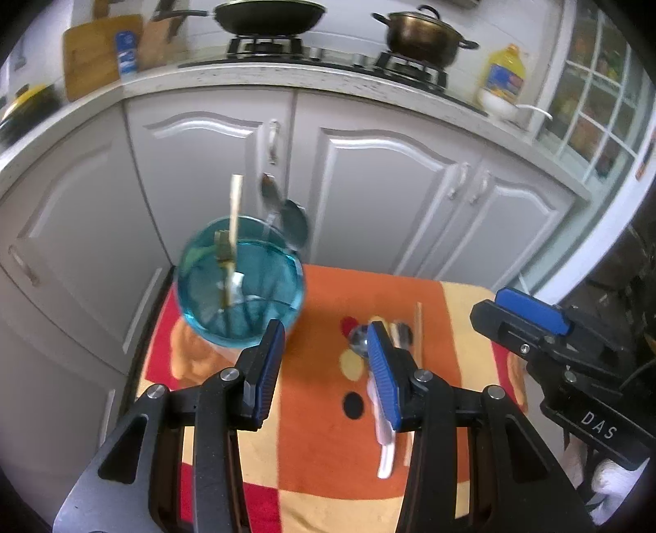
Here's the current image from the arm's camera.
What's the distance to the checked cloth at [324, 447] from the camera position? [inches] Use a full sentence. Along the camera's viewing axis, the checked cloth at [324, 447] is 9.2 inches out.
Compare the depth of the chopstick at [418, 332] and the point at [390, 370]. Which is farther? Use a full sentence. When the chopstick at [418, 332] and the point at [390, 370] are compared by camera distance, the farther is the chopstick at [418, 332].
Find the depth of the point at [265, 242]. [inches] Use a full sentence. The point at [265, 242] is at a depth of 9.9 inches.
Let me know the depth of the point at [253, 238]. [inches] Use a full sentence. The estimated depth of the point at [253, 238] from the camera is 9.9 inches.
